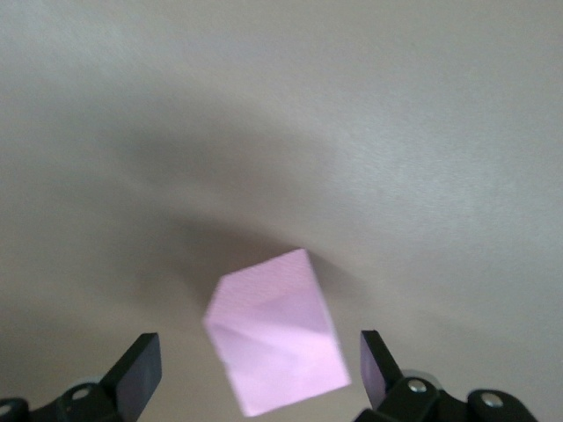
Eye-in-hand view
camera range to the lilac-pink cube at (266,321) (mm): 171
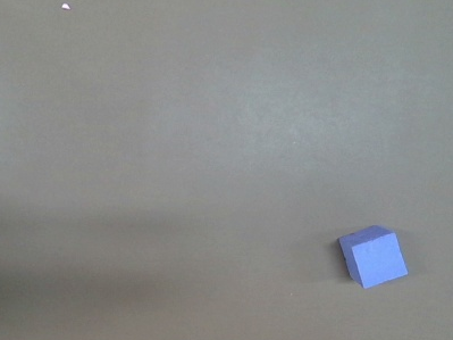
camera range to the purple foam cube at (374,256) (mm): 560
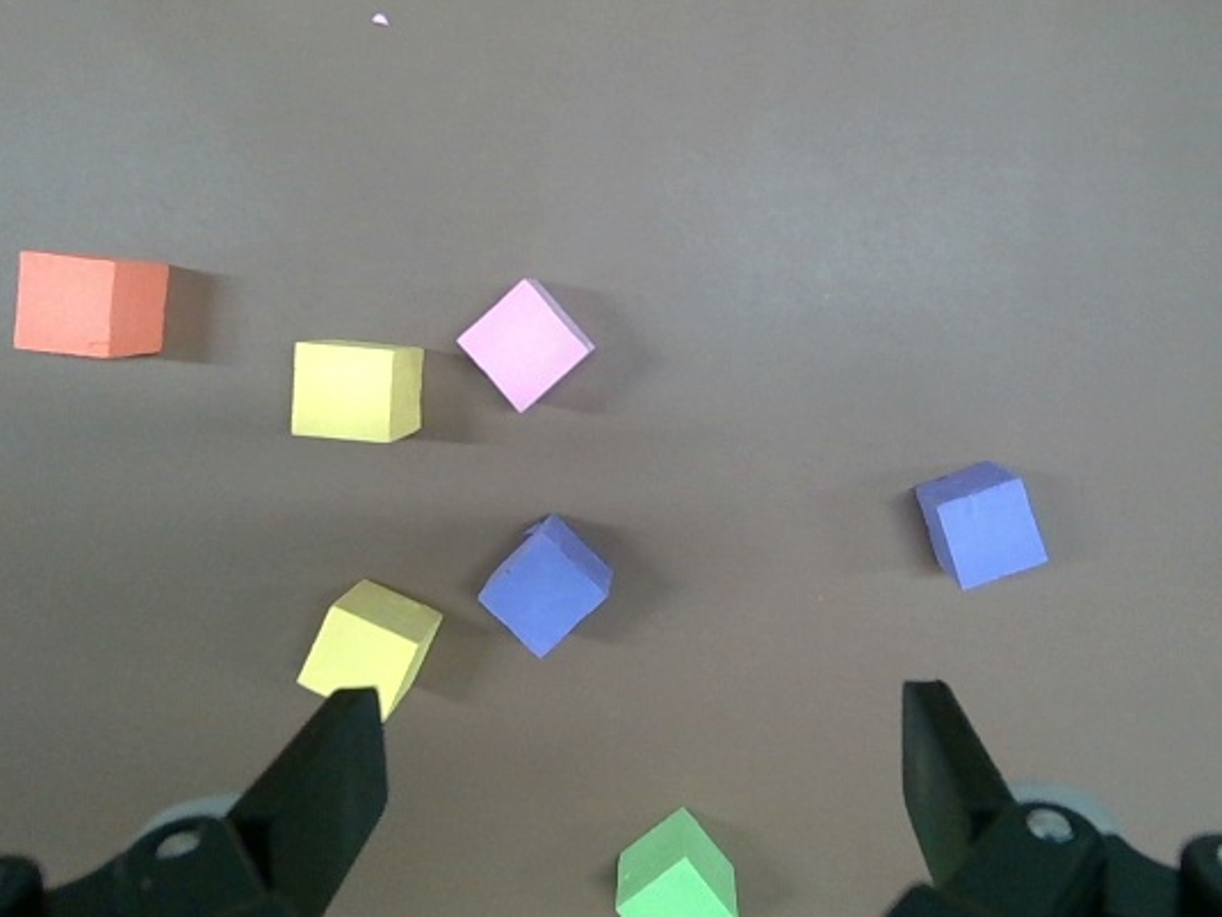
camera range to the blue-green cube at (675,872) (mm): 585
